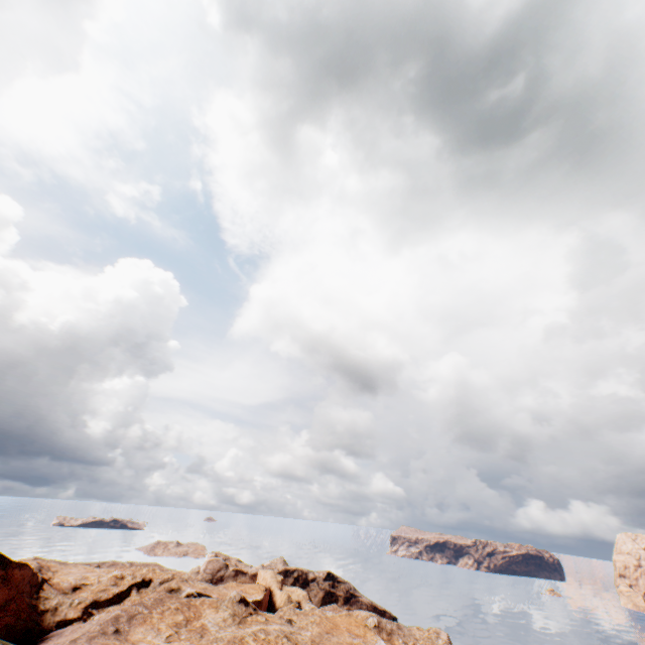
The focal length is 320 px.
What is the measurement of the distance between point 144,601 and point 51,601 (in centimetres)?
1449

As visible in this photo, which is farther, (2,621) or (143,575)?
(143,575)

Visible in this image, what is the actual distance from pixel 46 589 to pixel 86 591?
249 inches

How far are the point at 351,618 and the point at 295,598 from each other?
32.1 meters

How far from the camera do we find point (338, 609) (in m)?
64.0

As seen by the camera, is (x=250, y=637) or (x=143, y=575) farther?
(x=143, y=575)

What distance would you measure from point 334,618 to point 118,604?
117ft

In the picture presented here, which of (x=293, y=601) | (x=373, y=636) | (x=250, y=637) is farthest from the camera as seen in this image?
(x=293, y=601)

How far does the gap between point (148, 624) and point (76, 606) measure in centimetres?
1664

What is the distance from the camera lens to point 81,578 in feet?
188

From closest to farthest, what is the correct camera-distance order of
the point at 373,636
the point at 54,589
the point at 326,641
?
the point at 326,641
the point at 373,636
the point at 54,589

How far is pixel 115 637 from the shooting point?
1423 inches

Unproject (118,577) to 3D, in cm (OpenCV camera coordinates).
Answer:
(-3738, 4679, 5906)

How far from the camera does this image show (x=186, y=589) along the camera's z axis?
55500mm

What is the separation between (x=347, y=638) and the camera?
43250 mm

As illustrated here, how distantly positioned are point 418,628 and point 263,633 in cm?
4094

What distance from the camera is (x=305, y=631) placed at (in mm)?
44062

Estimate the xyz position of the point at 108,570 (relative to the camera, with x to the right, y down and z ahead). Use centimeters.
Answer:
(-4387, 5089, 6606)

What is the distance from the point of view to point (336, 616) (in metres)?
48.3

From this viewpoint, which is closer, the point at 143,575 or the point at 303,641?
the point at 303,641

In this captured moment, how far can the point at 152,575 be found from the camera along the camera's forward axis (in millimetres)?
63250

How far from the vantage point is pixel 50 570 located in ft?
194

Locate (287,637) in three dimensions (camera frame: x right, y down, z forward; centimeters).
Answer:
(-410, 3714, 3803)
